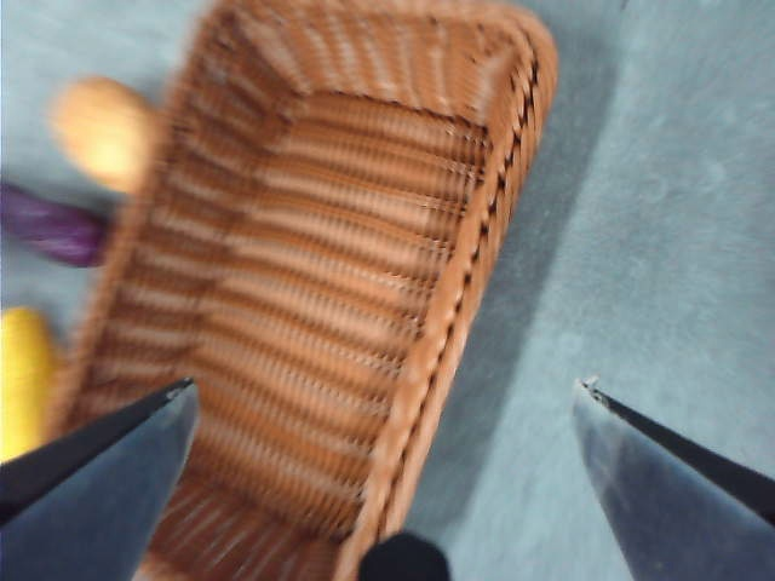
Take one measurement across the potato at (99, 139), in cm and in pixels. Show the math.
True size ~ 5.6 cm
Opposite edges: (81, 171), (130, 89)
Apparent size = sqrt((130 - 81)**2 + (171 - 89)**2) = 96 px
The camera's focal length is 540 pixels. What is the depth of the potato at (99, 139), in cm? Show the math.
Depth = focal length * true size / apparent size = 540 * 5.6 / 96 = 31.5 cm
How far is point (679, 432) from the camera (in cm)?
24.3
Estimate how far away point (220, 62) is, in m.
0.276
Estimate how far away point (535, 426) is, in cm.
26.3
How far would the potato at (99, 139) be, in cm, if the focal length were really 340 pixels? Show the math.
Depth = focal length * true size / apparent size = 340 * 5.6 / 96 = 19.8 cm
